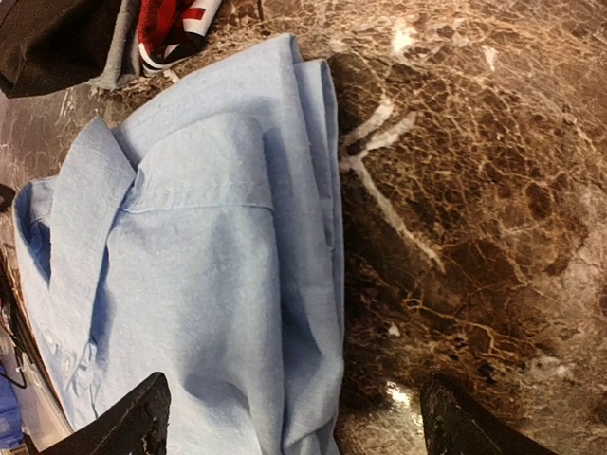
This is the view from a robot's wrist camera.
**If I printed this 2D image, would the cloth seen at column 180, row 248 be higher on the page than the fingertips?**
Yes.

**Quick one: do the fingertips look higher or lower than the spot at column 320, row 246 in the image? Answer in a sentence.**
The fingertips are lower in the image.

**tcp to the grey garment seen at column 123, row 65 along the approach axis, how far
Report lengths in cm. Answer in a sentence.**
Counting only the direction the gripper points, the grey garment seen at column 123, row 65 is ahead of the jaw tips by 9 centimetres.

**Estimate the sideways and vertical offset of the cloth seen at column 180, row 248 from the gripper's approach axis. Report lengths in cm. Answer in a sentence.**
To center the cloth seen at column 180, row 248 on the tool axis, the gripper moves 3 centimetres to the left and 4 centimetres up.

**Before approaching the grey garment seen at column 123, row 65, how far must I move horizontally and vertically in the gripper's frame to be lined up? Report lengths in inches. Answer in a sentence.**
To line the gripper up with the grey garment seen at column 123, row 65 in its own frame, it should move 3 inches to the left and 4 inches up.

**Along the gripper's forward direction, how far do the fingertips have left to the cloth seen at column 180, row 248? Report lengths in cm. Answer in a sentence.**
Measured along the approach axis, the fingertips are short of the cloth seen at column 180, row 248 by 2 centimetres.

